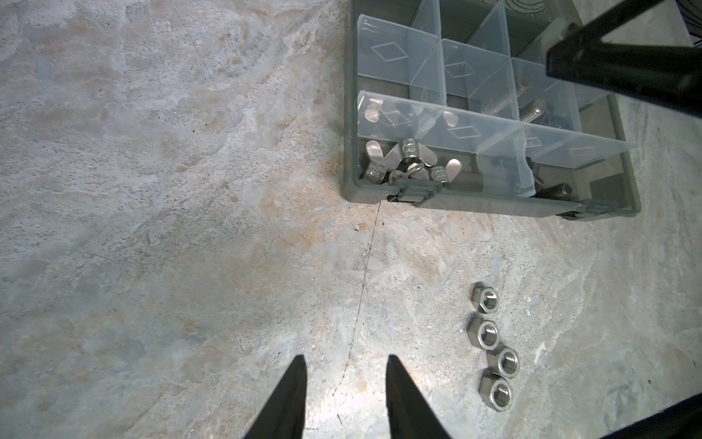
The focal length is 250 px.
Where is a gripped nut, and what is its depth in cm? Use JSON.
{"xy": [503, 359], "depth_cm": 22.7}
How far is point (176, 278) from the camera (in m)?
0.183
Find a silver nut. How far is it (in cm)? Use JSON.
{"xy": [495, 389], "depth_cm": 22.0}
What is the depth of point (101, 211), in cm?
18.0
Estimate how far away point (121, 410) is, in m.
0.162
